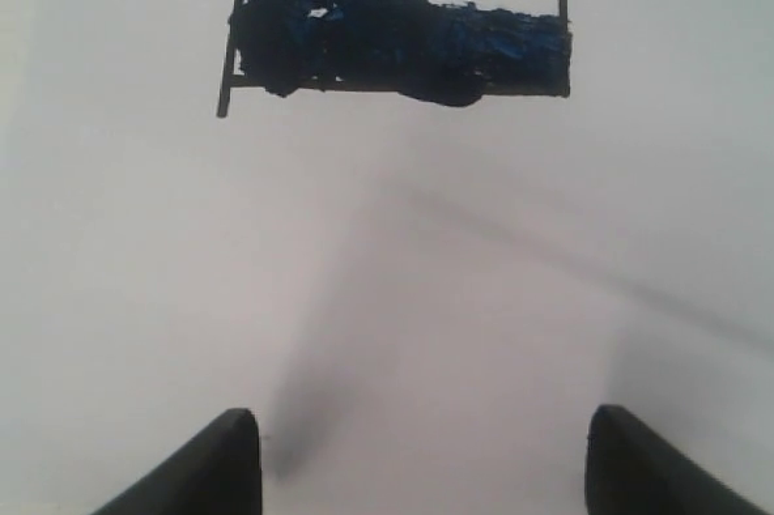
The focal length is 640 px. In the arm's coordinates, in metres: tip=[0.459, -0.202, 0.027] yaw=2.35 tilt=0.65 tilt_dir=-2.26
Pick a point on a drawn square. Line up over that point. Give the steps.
Drawn square: at (399, 47)
Spot straight below the gripper: (428, 457)
Offset right in the picture ≈ -0.007 m
Offset up in the picture ≈ 0.095 m
Picture right, in the arm's axes = (cos(yaw), sin(yaw)) = (cos(2.35), sin(2.35)) = (-0.703, 0.711)
Picture up, in the arm's axes = (-sin(yaw), cos(yaw)) = (-0.711, -0.703)
Move = offset right · picture right + offset up · picture up = -0.007 · (-0.703, 0.711) + 0.095 · (-0.711, -0.703) = (-0.063, -0.072) m
Target = tip + move = (0.459, -0.202) + (-0.063, -0.072) = (0.396, -0.274) m
Length of the move = √((-0.063)² + (-0.072)²) = 0.096 m
Lined up to begin with (within 0.02 m)? 0.096 ≥ 0.02, so no
